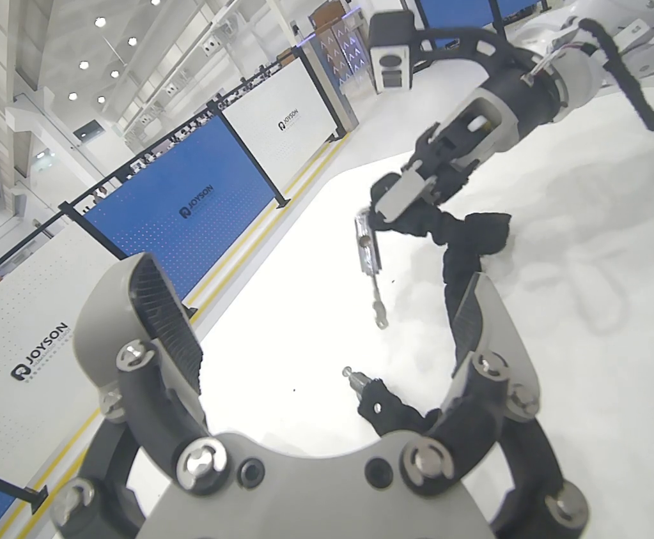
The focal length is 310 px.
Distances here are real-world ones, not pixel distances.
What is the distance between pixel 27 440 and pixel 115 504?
268.7cm

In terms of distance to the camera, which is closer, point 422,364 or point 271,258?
point 422,364

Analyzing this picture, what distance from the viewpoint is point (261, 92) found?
282.9cm

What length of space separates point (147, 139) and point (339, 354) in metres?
6.617

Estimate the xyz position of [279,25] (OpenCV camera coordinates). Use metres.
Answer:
(-0.687, -3.524, 4.124)

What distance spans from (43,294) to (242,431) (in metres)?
2.242

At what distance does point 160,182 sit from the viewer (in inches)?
90.43

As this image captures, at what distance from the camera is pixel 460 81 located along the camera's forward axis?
2.753m

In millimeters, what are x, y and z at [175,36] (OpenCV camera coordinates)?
(-2631, -4051, 4857)

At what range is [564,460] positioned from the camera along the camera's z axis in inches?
6.80

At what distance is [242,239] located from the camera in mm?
2920

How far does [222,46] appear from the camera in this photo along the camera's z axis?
15.460 feet

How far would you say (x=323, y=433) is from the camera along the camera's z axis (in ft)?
0.863

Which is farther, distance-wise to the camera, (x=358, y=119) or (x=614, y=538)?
(x=358, y=119)

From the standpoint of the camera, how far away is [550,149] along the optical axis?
371mm

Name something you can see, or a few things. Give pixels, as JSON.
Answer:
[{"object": "small metal stud", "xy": [348, 371]}]

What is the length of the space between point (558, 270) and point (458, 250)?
8.2cm

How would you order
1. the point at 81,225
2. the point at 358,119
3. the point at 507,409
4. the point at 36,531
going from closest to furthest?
the point at 507,409 < the point at 36,531 < the point at 81,225 < the point at 358,119
